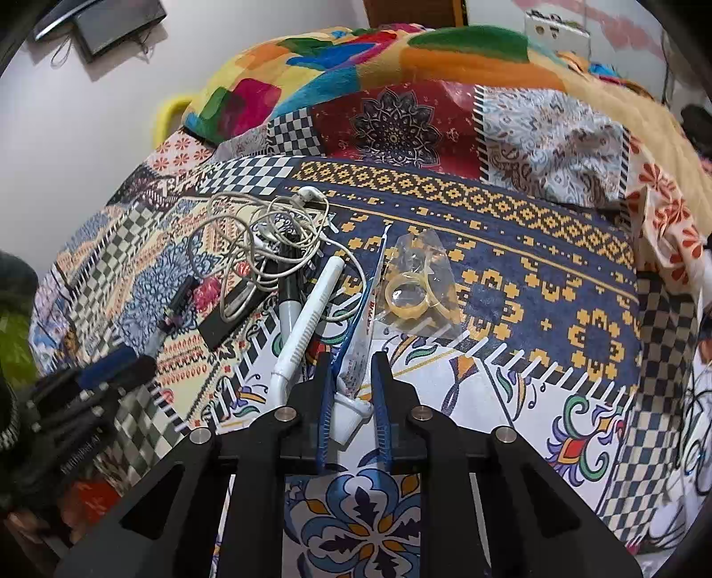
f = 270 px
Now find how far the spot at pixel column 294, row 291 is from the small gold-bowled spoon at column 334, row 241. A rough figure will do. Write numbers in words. Not in view.
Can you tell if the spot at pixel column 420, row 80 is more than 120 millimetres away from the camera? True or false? True.
